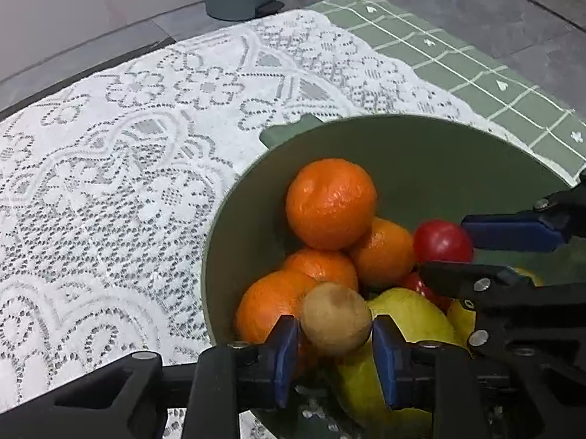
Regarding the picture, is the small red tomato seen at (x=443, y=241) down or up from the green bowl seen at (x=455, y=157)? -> down
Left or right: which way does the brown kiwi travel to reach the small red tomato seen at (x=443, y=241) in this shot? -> right
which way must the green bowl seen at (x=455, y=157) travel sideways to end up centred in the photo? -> left
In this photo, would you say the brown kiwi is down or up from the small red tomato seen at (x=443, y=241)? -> down
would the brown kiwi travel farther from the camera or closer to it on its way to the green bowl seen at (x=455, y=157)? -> farther
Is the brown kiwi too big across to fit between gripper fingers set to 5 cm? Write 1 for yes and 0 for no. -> 0
